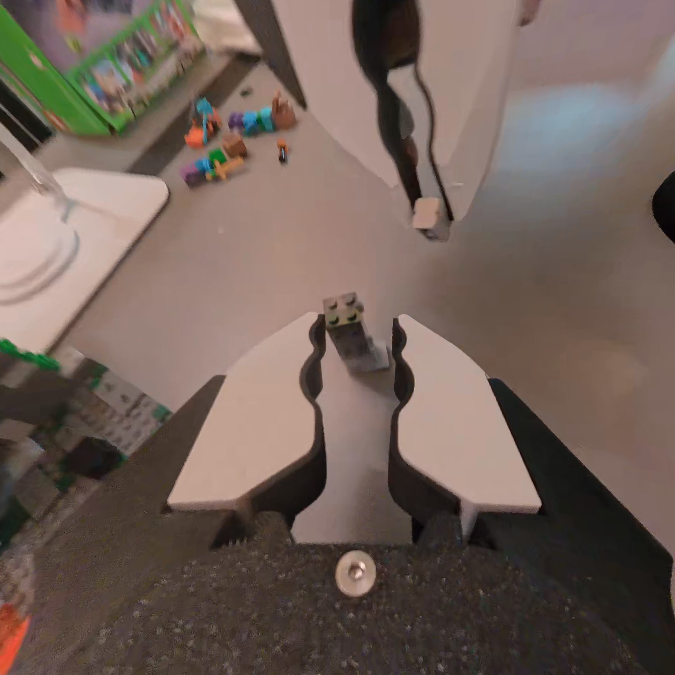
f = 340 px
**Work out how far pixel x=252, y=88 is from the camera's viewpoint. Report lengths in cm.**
38.8 cm or so.

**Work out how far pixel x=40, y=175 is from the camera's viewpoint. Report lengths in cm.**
31.8 cm or so.

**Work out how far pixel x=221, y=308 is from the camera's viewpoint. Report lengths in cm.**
24.5 cm or so.

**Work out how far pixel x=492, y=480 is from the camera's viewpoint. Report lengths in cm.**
6.4 cm or so.

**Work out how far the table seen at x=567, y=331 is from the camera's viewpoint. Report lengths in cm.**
17.9 cm or so.

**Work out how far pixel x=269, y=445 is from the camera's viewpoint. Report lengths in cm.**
7.4 cm or so.

